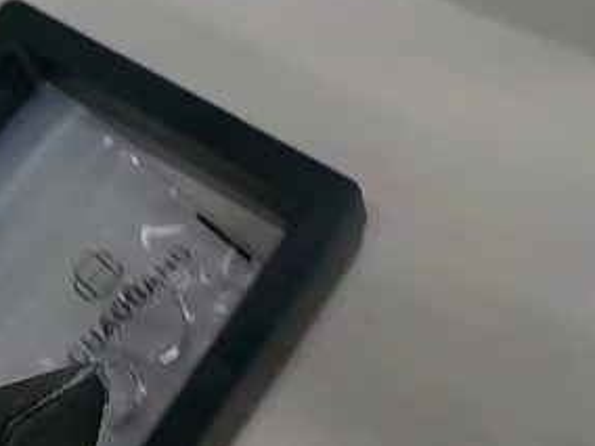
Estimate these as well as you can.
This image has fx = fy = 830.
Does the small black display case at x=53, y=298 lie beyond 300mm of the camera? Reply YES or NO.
NO.
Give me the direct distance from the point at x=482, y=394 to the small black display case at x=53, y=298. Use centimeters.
About 7.0cm.
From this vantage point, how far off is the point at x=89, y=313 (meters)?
0.132m, roughly.
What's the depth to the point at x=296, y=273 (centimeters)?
It's about 11.8cm away.
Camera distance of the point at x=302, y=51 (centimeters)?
It's about 15.1cm away.
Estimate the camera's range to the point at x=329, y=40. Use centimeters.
About 15.1cm.
